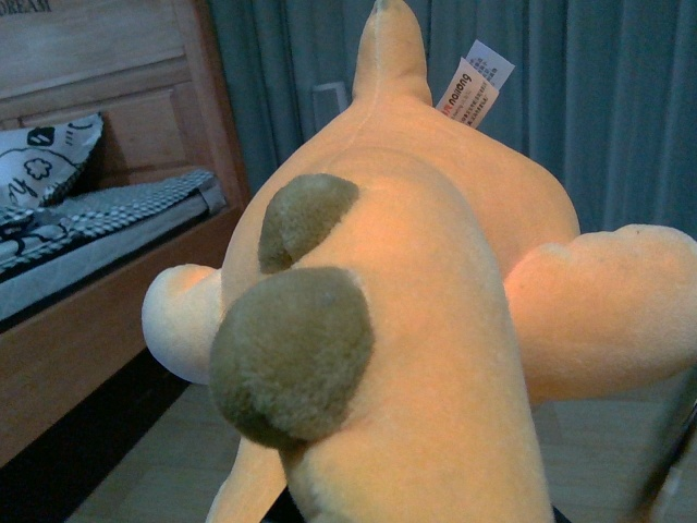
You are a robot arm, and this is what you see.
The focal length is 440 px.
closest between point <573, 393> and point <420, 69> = point <573, 393>
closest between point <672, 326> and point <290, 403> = point <290, 403>
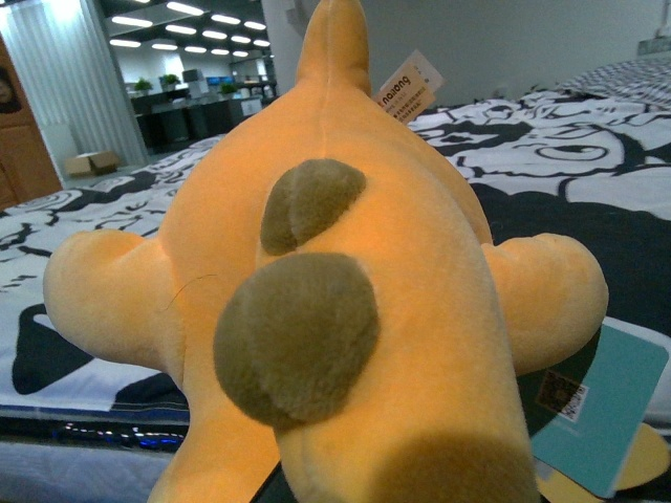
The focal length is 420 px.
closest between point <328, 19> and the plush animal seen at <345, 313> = plush animal seen at <345, 313>
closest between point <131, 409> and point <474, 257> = point <474, 257>
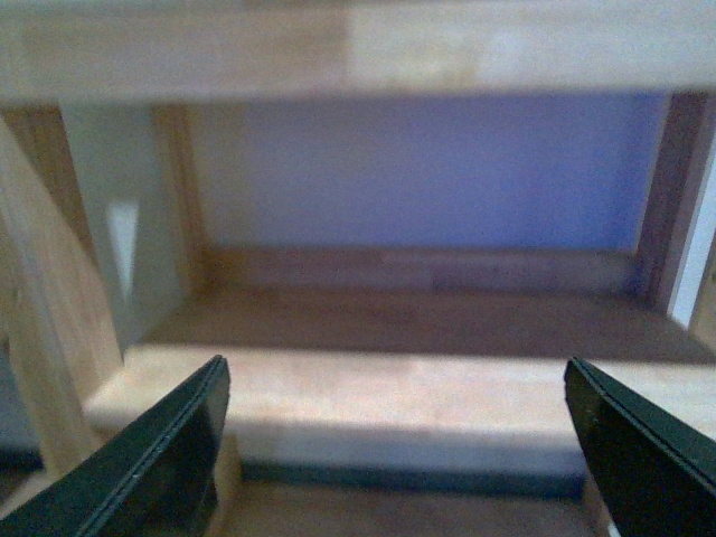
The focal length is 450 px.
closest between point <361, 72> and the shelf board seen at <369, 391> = point <361, 72>
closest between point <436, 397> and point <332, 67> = point <332, 67>
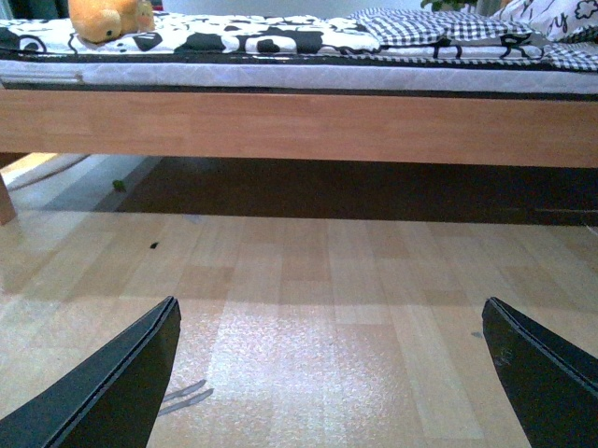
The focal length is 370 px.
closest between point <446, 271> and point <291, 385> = point <291, 385>
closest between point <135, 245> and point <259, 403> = point <259, 403>
